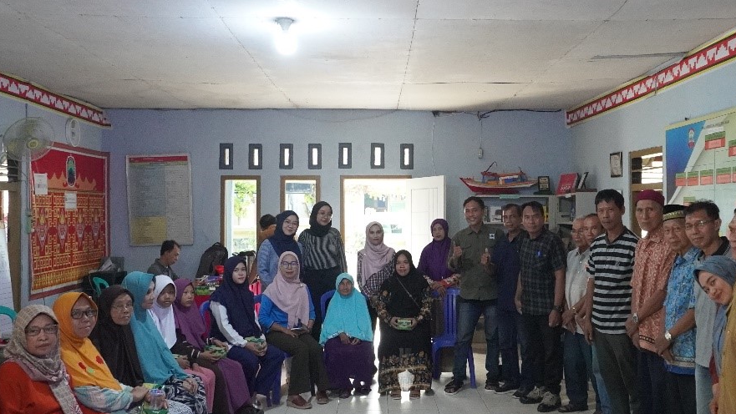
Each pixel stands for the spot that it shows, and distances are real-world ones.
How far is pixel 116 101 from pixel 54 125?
31.8 inches

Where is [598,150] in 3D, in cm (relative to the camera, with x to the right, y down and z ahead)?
(246, -60, 735)

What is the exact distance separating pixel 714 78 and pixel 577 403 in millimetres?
2532

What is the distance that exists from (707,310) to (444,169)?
215 inches

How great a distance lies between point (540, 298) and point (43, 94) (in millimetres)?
5073

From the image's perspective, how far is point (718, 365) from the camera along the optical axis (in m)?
3.05

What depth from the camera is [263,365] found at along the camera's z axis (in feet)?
17.5

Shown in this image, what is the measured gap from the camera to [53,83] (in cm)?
675

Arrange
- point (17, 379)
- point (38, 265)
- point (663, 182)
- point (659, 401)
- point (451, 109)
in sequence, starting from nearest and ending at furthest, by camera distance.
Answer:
point (17, 379)
point (659, 401)
point (663, 182)
point (38, 265)
point (451, 109)

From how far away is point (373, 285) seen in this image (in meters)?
6.05

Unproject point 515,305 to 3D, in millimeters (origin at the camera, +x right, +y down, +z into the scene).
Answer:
(1129, 751, 5349)

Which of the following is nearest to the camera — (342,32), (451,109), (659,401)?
(659,401)

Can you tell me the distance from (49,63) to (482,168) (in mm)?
4764

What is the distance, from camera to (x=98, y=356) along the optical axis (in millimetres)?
3501

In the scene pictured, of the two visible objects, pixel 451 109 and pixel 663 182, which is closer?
pixel 663 182

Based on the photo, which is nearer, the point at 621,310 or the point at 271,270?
the point at 621,310

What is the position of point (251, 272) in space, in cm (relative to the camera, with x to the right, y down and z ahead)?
(-123, 70, 768)

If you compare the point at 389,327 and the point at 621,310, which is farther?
the point at 389,327

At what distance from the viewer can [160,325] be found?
457cm

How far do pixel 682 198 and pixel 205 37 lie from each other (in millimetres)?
3703

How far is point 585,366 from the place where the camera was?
16.3ft

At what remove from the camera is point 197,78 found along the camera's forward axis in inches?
257

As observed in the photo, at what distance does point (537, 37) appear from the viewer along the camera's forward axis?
479cm
